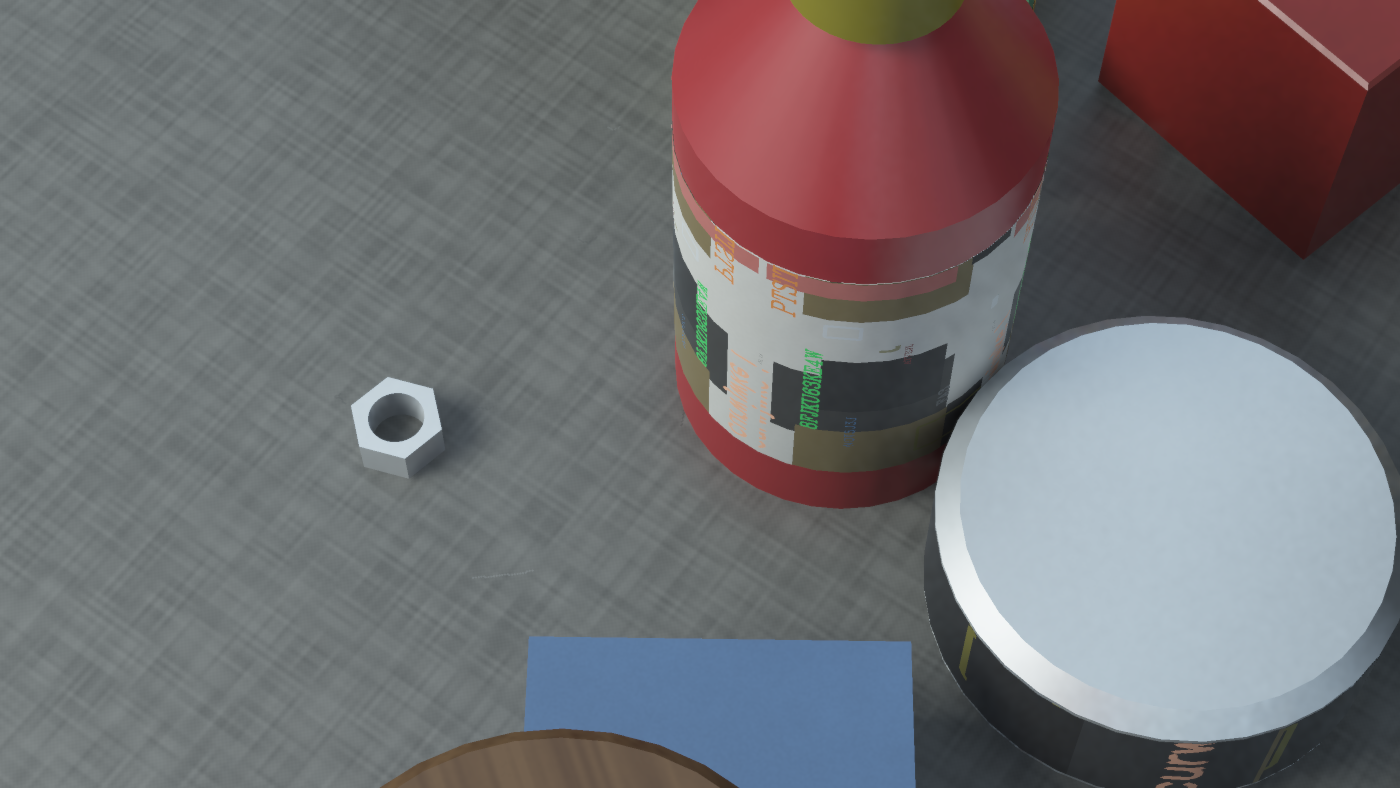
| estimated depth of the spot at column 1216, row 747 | 44.1 centimetres |
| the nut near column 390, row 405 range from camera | 50.1 centimetres |
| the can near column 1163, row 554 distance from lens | 45.1 centimetres |
